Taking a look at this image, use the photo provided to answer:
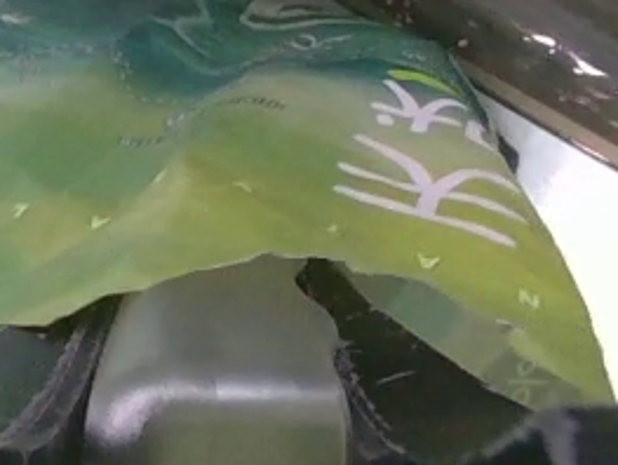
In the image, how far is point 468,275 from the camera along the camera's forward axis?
0.413ft

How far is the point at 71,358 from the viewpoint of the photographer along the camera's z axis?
92 millimetres

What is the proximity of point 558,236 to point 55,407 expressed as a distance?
274mm

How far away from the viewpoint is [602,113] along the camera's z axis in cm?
24.6

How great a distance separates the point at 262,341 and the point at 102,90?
4.54 inches

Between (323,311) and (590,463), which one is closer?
(590,463)

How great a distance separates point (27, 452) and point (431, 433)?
0.099ft

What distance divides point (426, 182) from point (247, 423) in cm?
7.0

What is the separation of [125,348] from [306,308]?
2.4cm

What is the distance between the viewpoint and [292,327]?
0.333 feet

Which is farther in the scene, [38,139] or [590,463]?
[38,139]

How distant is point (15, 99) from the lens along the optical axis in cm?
18.9

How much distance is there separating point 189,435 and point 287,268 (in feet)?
0.132

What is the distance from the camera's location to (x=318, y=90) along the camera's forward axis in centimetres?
17.7

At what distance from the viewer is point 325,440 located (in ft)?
0.272

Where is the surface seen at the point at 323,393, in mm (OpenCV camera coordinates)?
(1, 15, 87)

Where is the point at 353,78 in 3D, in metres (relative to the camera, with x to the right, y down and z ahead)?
(0.009, -0.032, 0.189)

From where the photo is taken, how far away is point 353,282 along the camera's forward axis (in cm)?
11.9

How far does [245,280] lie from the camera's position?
0.115 metres

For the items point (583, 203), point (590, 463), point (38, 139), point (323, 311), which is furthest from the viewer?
point (583, 203)

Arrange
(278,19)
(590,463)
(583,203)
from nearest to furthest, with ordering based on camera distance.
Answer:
(590,463)
(278,19)
(583,203)

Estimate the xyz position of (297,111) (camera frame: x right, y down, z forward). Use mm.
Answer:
(-2, -22, 165)
